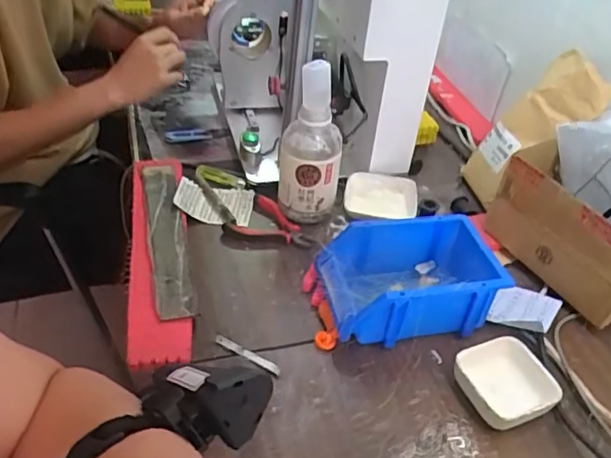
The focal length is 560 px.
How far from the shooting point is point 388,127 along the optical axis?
868mm

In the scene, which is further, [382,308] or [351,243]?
[351,243]

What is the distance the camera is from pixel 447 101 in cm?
114.3

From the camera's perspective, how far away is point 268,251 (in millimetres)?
710

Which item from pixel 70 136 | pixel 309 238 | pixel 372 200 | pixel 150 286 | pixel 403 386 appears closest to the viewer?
pixel 403 386

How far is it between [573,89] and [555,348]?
36.3 cm

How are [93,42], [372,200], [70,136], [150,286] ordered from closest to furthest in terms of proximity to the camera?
[150,286], [372,200], [70,136], [93,42]

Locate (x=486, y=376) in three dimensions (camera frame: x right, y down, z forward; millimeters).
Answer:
(187, 152, 575)

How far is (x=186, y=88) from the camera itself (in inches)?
39.72

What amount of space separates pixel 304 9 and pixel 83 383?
1.883 ft

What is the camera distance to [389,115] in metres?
0.86

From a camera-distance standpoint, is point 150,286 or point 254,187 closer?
point 150,286

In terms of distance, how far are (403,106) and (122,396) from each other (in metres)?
0.63

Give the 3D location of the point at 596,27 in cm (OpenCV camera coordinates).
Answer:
(50.1, -34.8, 95.2)

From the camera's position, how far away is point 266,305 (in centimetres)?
63.9

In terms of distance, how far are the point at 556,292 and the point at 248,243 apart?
1.268 ft

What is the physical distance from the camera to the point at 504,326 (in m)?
0.63

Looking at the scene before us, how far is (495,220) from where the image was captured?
0.74 m

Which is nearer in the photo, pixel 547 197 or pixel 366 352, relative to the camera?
pixel 366 352

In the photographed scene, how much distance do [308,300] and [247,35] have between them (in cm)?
51.8

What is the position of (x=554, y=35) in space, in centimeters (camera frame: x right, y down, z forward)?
(45.1, -34.9, 100.0)

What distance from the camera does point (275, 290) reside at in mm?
662

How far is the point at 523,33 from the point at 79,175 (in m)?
0.83
